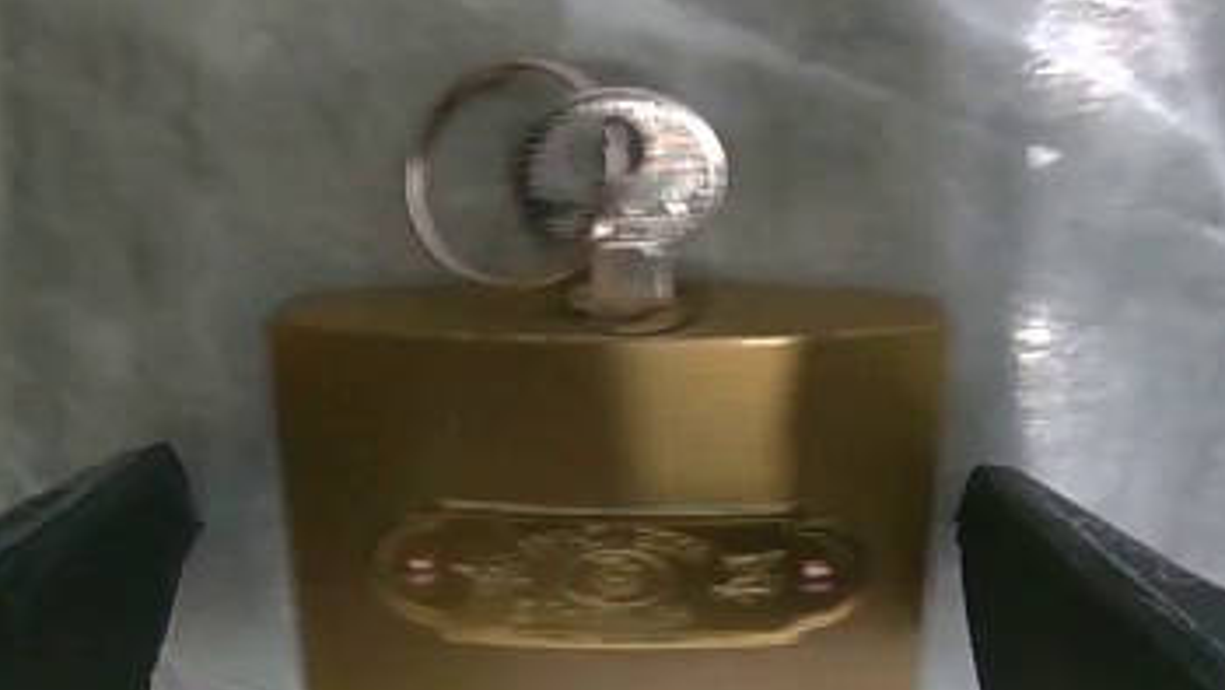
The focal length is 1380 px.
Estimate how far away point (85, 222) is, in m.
0.144
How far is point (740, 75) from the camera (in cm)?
13.7
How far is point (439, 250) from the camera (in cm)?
14.4
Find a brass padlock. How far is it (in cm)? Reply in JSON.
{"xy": [610, 509], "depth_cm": 13.4}
